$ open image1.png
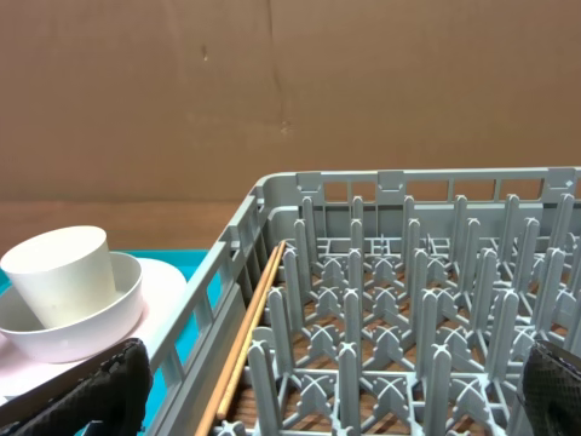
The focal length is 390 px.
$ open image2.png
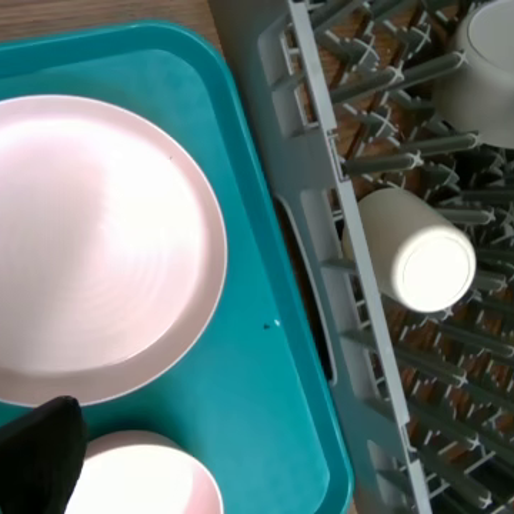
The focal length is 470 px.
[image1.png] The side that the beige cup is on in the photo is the left.
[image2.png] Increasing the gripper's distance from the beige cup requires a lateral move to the left.
